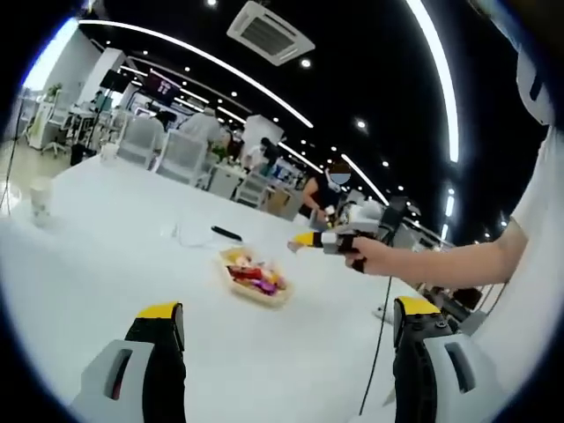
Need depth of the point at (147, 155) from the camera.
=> Somewhere near 147.4 centimeters.
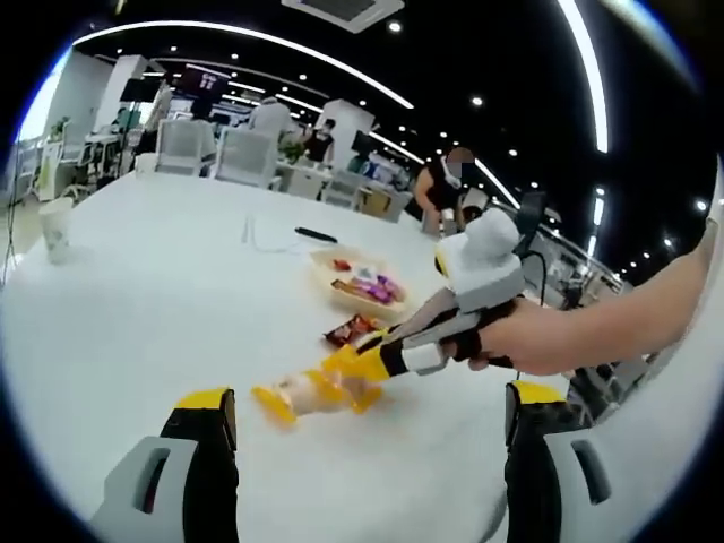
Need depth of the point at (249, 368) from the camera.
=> Somewhere near 20.7 centimeters.
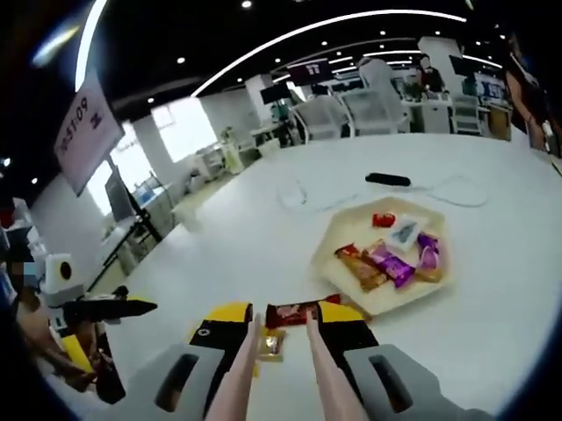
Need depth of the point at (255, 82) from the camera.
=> Somewhere near 461.2 centimeters.
